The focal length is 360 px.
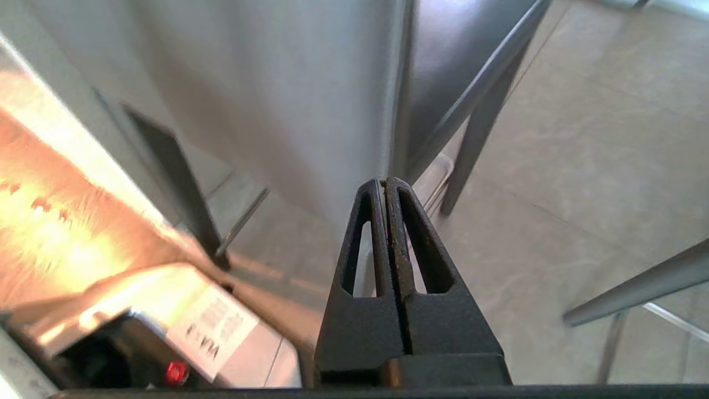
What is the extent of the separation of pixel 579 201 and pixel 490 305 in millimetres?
400

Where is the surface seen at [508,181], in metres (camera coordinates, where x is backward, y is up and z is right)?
(-0.953, 0.047, 0.413)

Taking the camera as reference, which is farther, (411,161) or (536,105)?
(536,105)

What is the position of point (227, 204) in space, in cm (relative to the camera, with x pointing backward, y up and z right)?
(-89.5, -1.3, -31.6)

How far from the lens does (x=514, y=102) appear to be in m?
1.118

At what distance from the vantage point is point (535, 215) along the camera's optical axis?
89.6 cm

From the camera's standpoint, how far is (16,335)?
35.4 cm

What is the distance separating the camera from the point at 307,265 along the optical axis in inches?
31.94

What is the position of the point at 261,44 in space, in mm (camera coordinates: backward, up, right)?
(-162, 70, -42)

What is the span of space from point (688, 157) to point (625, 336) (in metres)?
0.623

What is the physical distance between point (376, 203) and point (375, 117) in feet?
0.228

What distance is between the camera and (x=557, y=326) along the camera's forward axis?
2.454ft

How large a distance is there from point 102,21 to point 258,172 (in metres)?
0.143

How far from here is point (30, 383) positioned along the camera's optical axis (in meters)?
0.314

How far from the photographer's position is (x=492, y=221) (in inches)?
34.86

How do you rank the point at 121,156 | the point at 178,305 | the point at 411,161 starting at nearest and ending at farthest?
1. the point at 411,161
2. the point at 178,305
3. the point at 121,156

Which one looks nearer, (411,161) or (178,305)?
(411,161)

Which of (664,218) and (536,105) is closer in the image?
(664,218)

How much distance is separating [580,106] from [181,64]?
1226 millimetres

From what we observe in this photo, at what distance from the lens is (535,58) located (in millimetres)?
1231

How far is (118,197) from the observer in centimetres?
89.4

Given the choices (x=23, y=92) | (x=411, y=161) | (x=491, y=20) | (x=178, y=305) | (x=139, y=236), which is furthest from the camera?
(x=23, y=92)

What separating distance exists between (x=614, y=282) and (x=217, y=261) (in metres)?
0.885
